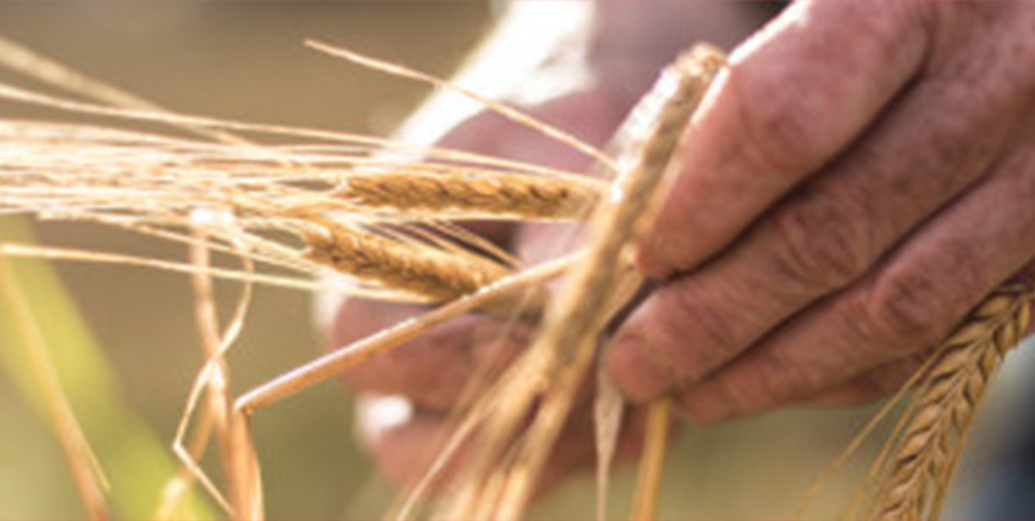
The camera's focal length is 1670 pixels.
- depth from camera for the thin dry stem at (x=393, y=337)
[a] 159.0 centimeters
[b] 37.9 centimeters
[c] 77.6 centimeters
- [b] 37.9 centimeters
